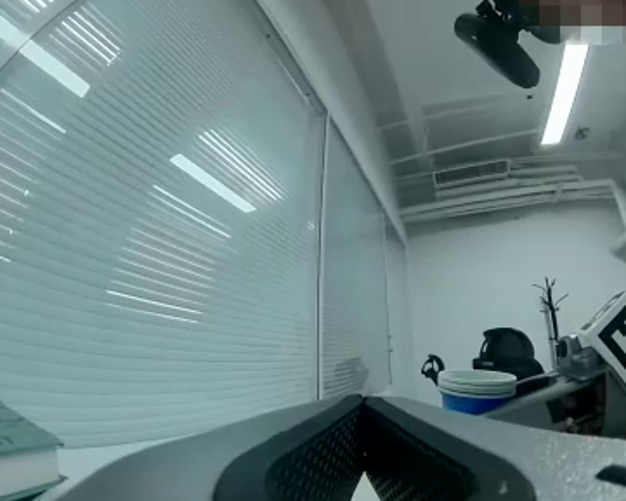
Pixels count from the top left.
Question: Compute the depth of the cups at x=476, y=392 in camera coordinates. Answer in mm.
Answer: 197 millimeters, roughly.

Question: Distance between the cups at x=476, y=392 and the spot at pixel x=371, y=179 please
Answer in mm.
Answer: 2104 millimeters

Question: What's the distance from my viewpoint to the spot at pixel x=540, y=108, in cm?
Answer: Somewhere near 199.5 centimeters.

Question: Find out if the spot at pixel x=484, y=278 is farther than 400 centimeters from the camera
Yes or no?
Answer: no

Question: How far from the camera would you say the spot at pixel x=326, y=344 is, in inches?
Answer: Somewhere near 41.9 inches.

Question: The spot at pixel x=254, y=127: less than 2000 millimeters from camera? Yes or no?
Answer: yes

